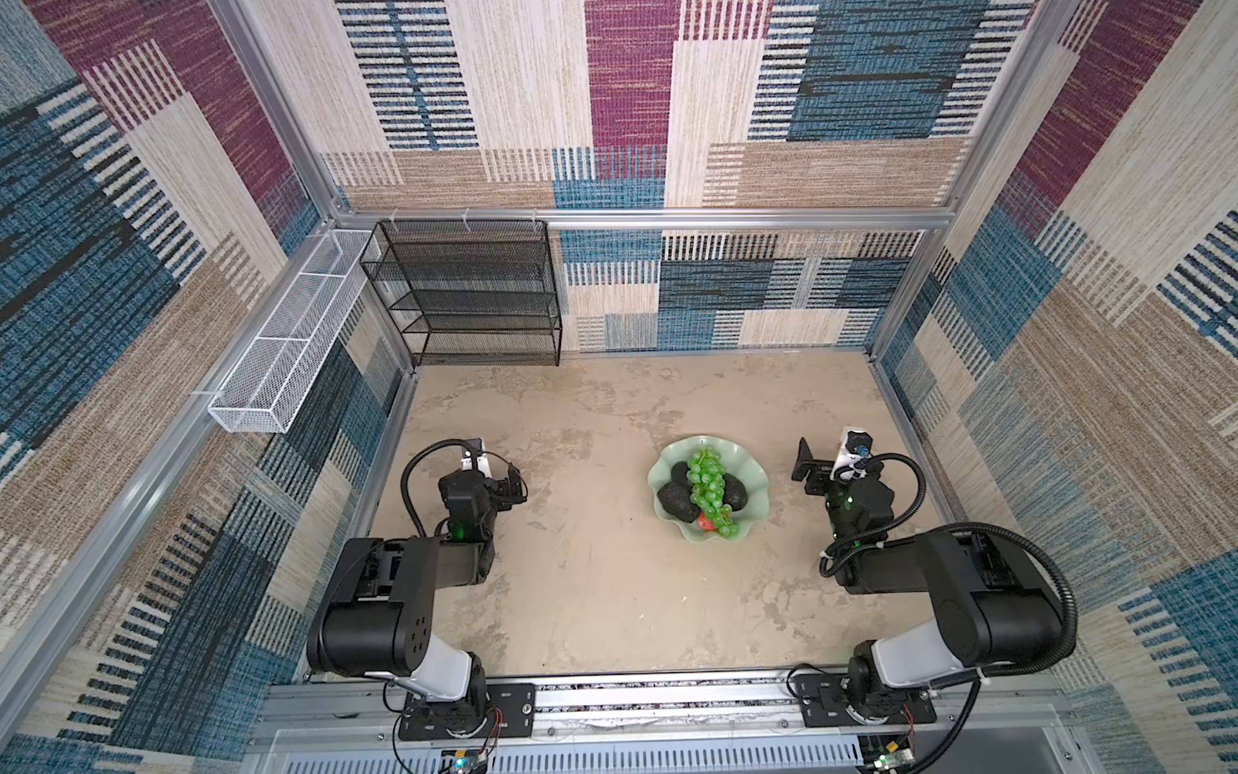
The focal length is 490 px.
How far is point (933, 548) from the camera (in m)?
0.503
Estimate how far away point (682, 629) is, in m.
0.829
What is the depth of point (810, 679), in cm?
77.1
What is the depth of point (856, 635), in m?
0.817
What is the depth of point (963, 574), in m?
0.482
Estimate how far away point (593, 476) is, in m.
1.036
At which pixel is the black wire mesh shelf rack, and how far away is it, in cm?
(460, 292), 112.3 cm
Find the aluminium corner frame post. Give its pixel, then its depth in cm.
(910, 300), 112.5 cm
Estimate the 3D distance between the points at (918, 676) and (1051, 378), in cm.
50.8
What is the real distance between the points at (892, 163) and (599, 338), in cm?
70.9
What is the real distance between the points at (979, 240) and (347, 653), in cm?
114.8
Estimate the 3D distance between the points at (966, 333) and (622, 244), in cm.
70.5
